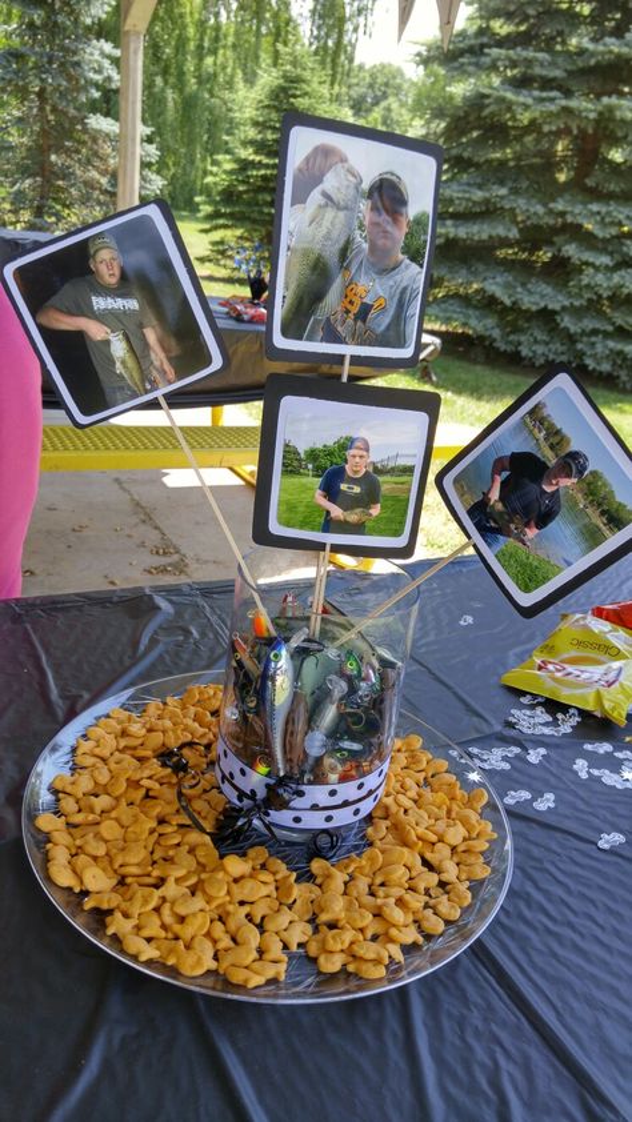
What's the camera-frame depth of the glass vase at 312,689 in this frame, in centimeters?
83.4 centimeters.
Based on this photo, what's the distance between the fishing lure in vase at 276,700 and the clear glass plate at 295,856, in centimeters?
12.5 centimeters.
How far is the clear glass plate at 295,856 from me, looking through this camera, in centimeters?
87.0 centimeters.
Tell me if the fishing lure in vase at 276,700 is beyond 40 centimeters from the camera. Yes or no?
Yes.
